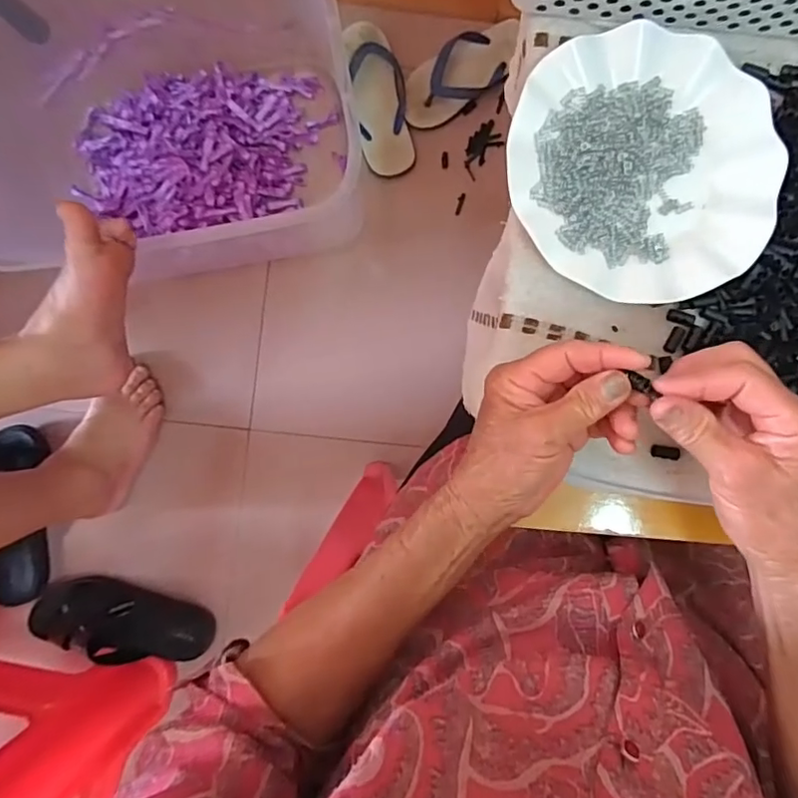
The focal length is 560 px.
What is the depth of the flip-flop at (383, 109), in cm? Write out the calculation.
Edges: (368, 21), (390, 178)
True span ≈ 24.8 cm
Apparent span = √((390 - 368)² + (178 - 21)²) = 159 px
Distance = focal length × true span / apparent span = 560 × 24.8 / 159 = 87.3 cm
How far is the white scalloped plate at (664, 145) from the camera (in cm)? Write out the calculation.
Edges: (646, 20), (646, 305)
True span ≈ 19.6 cm
Apparent span = 305 - 20 = 285 px
Distance = focal length × true span / apparent span = 560 × 19.6 / 285 = 38.5 cm
